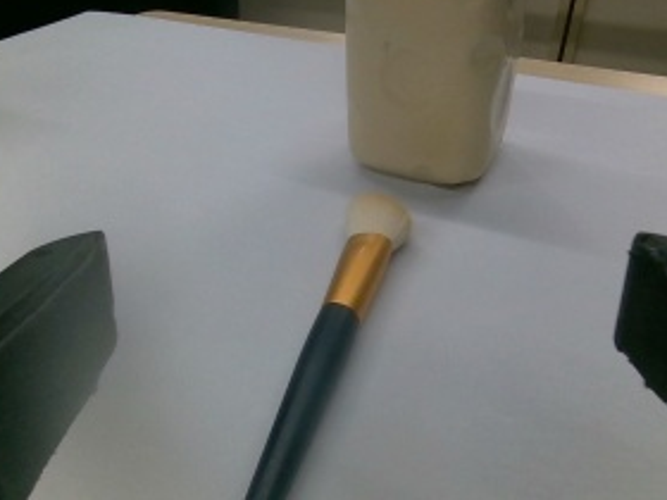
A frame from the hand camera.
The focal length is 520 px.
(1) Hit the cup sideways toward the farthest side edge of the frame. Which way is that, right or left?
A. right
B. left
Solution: B
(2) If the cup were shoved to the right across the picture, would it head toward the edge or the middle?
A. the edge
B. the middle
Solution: A
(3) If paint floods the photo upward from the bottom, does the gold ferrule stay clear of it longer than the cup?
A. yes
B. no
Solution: B
